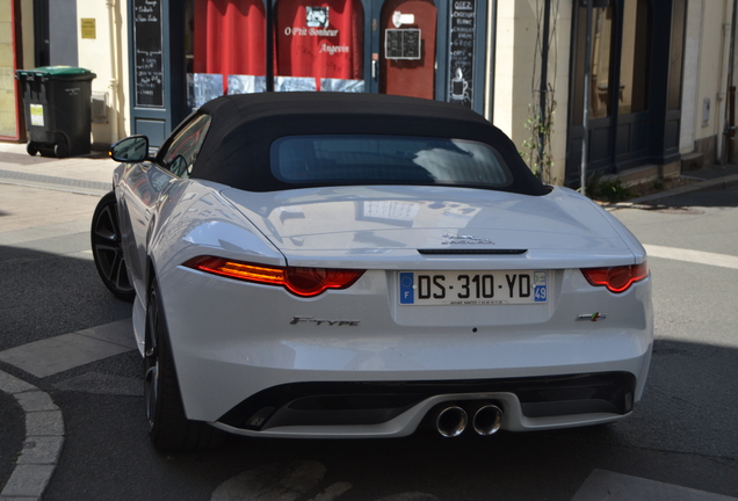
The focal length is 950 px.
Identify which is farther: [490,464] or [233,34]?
[233,34]

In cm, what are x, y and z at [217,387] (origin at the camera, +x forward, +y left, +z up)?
(321, 51, -46)

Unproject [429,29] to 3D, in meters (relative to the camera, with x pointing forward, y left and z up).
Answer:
(12.12, -0.77, 2.81)

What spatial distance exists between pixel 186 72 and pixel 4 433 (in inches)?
433

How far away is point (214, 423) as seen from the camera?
3.29 metres

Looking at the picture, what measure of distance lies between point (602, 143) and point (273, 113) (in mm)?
9837

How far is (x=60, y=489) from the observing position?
3445mm

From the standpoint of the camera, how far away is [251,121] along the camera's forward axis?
4.21 m

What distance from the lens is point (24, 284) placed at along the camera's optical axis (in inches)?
261

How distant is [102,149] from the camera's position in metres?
14.8

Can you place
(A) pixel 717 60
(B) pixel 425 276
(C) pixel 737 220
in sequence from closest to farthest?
(B) pixel 425 276
(C) pixel 737 220
(A) pixel 717 60

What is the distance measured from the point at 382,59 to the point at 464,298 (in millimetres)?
9758

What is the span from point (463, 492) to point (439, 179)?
133 centimetres

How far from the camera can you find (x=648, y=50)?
14.6 metres

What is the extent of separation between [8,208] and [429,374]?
8097 mm

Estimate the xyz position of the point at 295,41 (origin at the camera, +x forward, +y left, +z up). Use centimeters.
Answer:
(1332, 103, 292)

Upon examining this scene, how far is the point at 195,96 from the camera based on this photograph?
46.9ft

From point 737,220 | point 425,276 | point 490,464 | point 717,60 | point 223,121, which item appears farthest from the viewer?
point 717,60

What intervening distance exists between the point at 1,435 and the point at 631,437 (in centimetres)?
264

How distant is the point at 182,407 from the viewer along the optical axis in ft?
11.4

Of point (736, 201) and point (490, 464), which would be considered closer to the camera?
point (490, 464)

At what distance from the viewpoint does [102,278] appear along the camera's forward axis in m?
6.31

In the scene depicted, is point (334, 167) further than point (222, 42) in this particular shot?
No
